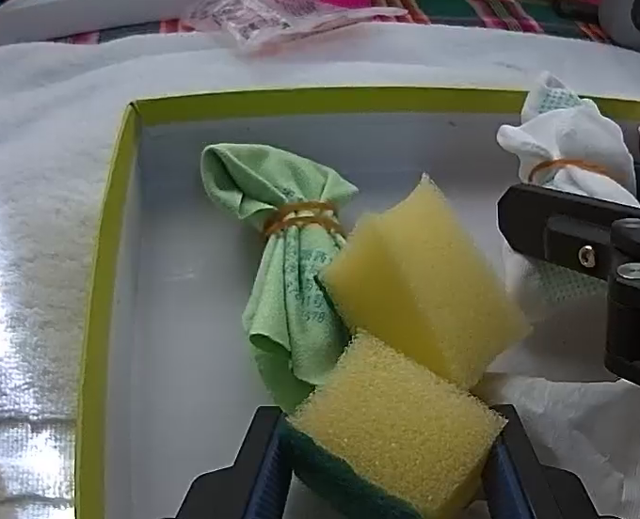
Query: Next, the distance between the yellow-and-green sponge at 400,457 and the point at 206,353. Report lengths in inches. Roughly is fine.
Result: About 3 in
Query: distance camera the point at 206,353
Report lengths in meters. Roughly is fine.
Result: About 0.15 m
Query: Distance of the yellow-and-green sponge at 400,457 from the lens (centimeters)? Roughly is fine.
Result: About 10 cm
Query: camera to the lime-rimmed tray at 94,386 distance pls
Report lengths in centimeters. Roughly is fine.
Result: About 11 cm
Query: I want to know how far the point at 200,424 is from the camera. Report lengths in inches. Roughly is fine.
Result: About 5 in
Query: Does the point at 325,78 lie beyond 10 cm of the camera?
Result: Yes
